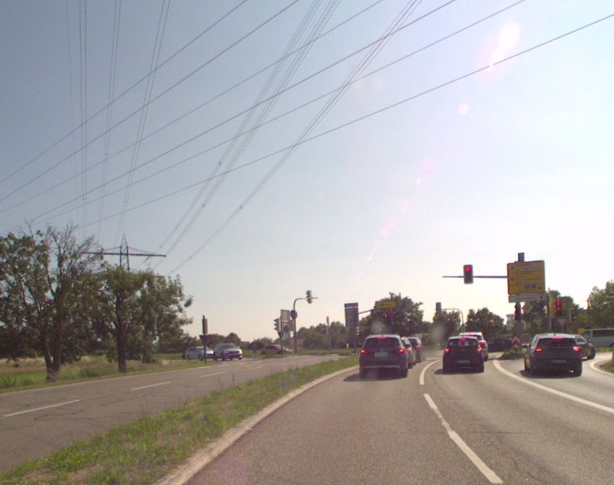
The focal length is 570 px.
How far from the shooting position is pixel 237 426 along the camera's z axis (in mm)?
8843

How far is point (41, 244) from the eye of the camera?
24.2 meters

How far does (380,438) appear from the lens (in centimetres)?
800

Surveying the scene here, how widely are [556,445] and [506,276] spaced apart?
112ft

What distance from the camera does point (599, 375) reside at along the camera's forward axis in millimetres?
19008

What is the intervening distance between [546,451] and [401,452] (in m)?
1.82

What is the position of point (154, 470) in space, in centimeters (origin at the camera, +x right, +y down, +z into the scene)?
(-159, 234, 565)

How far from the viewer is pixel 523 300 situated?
128 feet

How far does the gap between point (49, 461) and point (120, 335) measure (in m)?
25.8

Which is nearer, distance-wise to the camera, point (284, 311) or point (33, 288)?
point (33, 288)

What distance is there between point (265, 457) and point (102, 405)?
7.25 metres

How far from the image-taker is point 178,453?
641 centimetres

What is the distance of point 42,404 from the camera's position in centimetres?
1339

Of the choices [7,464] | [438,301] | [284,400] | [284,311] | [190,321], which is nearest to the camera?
[7,464]

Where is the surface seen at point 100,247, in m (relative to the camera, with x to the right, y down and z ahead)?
(-8.49, 0.28, 23.77)

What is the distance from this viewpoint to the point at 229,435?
811 centimetres

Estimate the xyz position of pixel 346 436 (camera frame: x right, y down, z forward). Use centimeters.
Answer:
(60, 287, 818)

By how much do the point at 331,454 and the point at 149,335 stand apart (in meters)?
24.5

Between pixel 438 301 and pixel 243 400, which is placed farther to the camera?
pixel 438 301

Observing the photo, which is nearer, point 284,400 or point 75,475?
point 75,475

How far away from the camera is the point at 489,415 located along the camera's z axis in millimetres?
9970

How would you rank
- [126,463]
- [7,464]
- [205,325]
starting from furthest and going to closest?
[205,325] > [7,464] > [126,463]

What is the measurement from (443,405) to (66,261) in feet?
57.5
